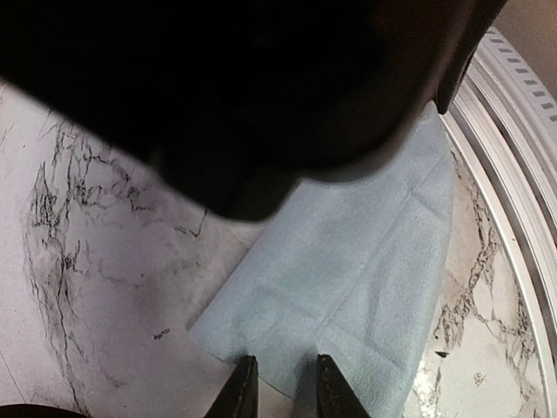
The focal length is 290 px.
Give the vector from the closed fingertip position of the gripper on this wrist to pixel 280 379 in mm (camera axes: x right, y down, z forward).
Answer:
(-2, 6, 1)

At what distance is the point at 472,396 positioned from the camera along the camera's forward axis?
8.8 cm

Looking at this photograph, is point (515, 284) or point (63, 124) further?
point (63, 124)

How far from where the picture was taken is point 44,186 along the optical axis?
4.85 inches

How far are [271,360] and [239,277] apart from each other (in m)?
0.033

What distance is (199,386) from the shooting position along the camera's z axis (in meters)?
0.094

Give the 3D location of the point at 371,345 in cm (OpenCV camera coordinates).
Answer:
(3.2, 4.7, 9.6)

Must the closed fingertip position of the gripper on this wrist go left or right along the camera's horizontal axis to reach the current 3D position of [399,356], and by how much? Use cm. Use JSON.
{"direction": "right", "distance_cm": 4.2}

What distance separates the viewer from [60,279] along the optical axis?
0.107 m

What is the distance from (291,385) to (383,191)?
8.3cm

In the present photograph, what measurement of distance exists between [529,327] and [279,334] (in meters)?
0.115

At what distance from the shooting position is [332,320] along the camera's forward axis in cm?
10.0

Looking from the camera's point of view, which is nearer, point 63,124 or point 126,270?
point 126,270

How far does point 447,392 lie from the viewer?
3.54 inches

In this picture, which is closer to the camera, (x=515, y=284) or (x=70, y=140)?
(x=515, y=284)

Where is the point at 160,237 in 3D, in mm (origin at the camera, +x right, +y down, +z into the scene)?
(-51, 9, 113)

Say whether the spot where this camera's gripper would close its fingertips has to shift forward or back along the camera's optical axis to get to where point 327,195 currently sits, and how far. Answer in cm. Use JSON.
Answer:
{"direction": "forward", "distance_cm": 2.1}

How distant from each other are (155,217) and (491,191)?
0.157 meters

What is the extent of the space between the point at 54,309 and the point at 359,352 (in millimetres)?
133

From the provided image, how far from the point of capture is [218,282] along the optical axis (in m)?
0.107

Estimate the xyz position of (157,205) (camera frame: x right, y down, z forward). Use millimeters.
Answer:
(-54, -4, 118)

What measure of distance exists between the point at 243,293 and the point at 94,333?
0.069 m

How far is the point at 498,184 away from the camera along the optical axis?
0.123m

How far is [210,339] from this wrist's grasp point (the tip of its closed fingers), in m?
0.030

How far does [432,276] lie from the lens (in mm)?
104
